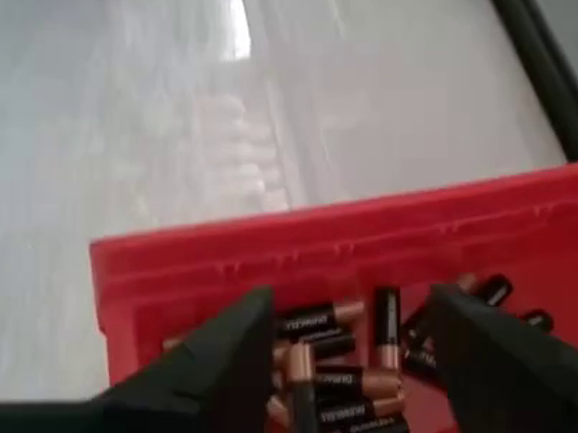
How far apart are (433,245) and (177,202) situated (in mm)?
150

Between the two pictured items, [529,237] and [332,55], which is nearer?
[529,237]

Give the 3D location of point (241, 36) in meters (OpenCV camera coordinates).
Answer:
(-0.034, -0.130, 0.341)

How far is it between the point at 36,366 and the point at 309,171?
7.20 inches

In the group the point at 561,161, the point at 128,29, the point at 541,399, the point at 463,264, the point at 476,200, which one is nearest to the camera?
the point at 541,399

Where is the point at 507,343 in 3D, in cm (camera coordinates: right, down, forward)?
(3.5, 2.0, 7.2)

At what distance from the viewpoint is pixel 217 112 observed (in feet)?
1.016

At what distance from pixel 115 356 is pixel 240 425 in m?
0.136

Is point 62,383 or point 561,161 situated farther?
point 561,161

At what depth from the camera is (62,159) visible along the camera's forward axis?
28.7cm

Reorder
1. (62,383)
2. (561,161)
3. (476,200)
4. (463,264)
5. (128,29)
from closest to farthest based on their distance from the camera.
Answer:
(476,200) < (62,383) < (463,264) < (561,161) < (128,29)

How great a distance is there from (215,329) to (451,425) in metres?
0.200

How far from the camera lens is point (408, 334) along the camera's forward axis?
0.807 ft

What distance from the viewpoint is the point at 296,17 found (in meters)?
0.354

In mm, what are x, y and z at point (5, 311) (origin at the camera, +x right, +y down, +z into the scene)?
(-147, 50, 244)

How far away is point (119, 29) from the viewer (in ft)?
1.105

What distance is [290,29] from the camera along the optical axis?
1.143 ft

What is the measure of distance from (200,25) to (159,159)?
11.7 centimetres

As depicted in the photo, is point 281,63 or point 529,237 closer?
point 529,237

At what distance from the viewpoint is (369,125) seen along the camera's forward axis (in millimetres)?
313

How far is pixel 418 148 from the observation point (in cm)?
30.8

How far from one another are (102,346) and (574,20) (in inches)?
81.00

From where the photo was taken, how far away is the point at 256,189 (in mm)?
286
